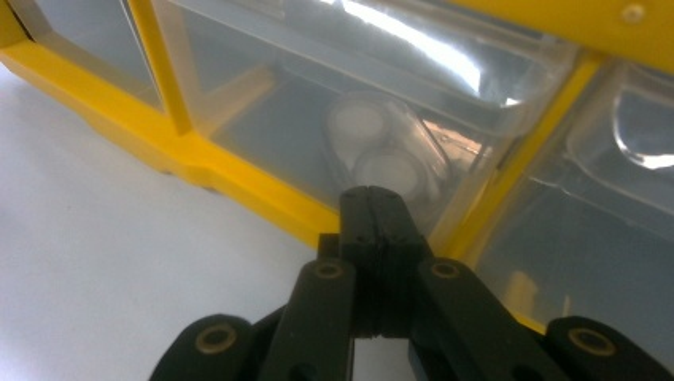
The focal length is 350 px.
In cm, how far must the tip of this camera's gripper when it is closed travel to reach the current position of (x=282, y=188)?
4.0

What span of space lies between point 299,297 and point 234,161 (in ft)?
0.315

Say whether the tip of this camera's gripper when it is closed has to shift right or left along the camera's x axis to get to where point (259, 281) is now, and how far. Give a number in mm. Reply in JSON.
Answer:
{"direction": "left", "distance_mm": 40}

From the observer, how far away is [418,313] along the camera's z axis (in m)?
0.068

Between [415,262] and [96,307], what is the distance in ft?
0.398

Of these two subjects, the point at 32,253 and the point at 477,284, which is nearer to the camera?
the point at 477,284

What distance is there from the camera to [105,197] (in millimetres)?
157

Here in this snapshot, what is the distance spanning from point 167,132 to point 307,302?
12.3 centimetres

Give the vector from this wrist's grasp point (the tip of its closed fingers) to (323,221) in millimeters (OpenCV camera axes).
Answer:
(-14, 5, 16)

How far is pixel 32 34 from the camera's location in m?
0.179

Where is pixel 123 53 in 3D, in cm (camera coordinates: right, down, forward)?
(-9.5, -6.1, 15.3)

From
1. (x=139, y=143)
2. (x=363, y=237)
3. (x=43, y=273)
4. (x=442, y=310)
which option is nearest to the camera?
(x=442, y=310)

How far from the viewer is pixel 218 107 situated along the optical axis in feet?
0.444

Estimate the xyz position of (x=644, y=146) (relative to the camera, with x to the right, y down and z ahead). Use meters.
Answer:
(0.049, -0.007, 0.055)

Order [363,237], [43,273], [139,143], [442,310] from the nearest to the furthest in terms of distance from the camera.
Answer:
[442,310], [363,237], [43,273], [139,143]

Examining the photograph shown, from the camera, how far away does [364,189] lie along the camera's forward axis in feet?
0.326

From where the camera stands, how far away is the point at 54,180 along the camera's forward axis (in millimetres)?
161

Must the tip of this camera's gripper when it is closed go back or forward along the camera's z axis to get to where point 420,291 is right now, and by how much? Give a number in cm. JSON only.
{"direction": "back", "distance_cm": 4.5}

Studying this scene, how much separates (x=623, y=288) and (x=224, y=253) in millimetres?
155

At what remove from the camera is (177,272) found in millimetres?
138

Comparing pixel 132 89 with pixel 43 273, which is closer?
pixel 43 273

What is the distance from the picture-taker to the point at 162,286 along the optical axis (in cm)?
13.4

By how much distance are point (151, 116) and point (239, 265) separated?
79 millimetres

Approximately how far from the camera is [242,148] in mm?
141

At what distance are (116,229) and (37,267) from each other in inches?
1.17

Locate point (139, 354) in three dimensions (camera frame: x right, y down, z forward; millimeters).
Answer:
(-68, 57, 119)

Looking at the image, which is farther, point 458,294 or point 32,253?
point 32,253
